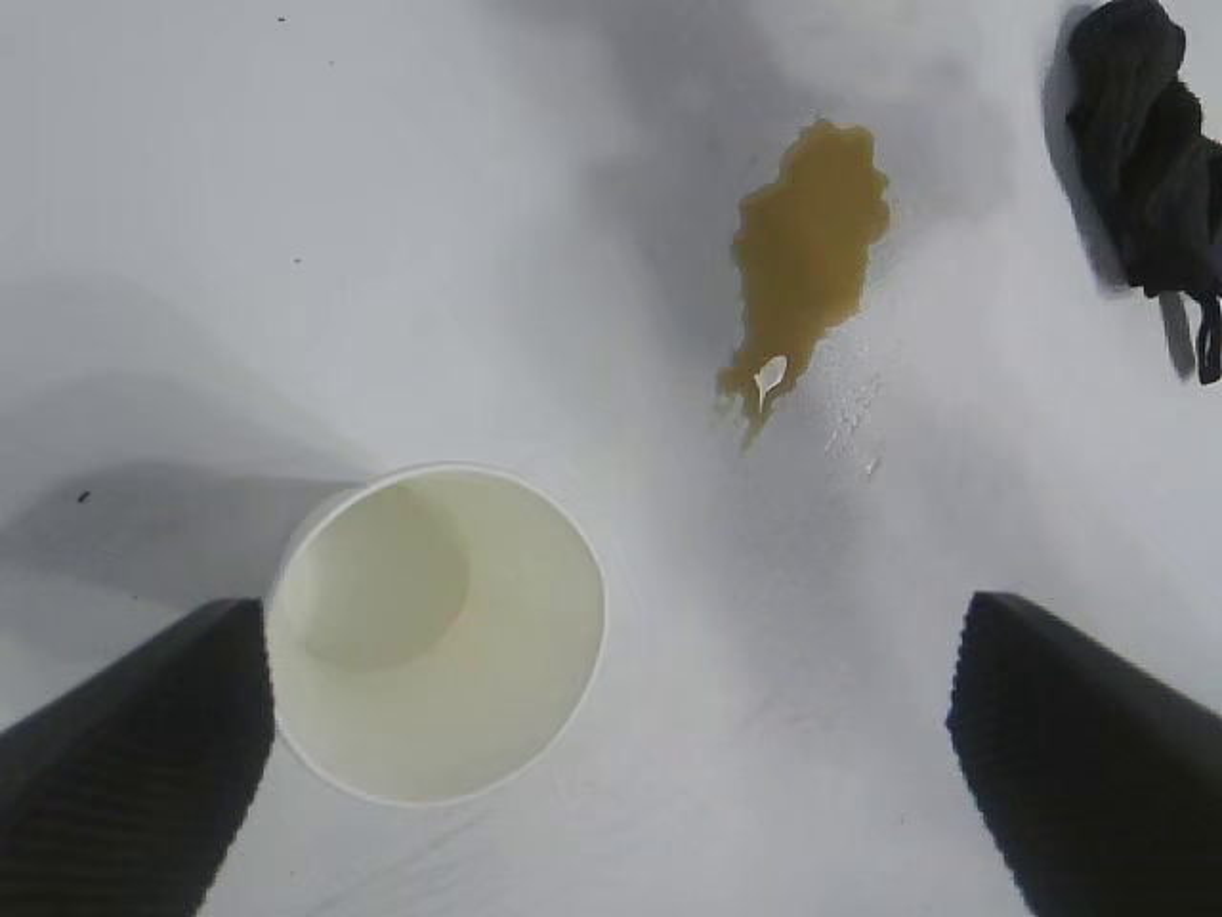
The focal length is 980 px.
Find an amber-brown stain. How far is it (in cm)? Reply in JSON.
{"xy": [812, 224], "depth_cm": 33.0}
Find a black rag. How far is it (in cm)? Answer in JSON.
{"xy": [1152, 172], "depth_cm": 35.7}
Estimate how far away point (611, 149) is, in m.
0.299
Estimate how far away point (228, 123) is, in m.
0.253
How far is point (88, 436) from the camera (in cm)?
24.0
